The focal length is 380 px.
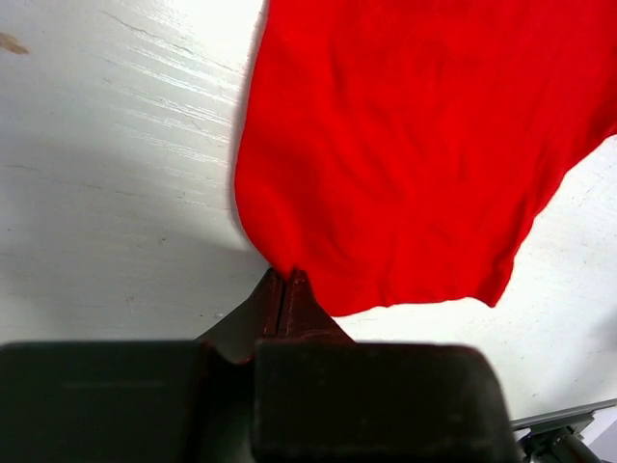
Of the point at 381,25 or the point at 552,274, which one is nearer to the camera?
the point at 381,25

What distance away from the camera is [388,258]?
0.561 feet

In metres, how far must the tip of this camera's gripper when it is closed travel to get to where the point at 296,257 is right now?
0.009

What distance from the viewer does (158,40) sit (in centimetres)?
9.3

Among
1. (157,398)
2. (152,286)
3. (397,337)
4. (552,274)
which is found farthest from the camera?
(552,274)

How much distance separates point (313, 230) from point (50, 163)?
87 mm

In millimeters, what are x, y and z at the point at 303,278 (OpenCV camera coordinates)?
(1, 15, 132)

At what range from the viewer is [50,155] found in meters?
0.10

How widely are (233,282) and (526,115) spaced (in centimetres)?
13.9

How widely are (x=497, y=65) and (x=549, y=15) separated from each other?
2.3 cm

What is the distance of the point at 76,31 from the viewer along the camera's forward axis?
8.6cm

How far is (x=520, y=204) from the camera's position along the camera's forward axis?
0.612 ft

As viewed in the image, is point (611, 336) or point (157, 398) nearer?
point (157, 398)

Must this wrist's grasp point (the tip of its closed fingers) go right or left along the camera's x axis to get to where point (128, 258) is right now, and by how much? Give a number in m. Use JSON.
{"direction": "left", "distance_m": 0.051}

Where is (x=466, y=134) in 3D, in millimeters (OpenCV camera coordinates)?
(66, -40, 151)

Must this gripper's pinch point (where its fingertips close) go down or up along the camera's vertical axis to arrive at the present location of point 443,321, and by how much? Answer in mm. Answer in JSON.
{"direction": "down", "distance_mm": 35}

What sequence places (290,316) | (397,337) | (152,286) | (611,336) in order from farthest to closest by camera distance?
(611,336)
(397,337)
(152,286)
(290,316)

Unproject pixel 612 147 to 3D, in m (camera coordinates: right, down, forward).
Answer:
(0.163, -0.046, 0.196)

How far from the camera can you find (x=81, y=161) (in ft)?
0.33

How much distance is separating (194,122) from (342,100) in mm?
47

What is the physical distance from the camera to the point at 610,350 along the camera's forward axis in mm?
407

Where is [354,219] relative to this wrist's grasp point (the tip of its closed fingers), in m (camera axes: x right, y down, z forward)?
(0.026, -0.023, -0.001)

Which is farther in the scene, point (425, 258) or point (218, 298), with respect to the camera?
point (425, 258)

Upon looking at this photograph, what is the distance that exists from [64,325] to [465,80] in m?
0.17

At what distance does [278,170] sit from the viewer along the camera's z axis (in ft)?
0.42

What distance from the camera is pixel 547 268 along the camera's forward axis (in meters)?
0.24

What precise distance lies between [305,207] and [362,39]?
5.8 cm
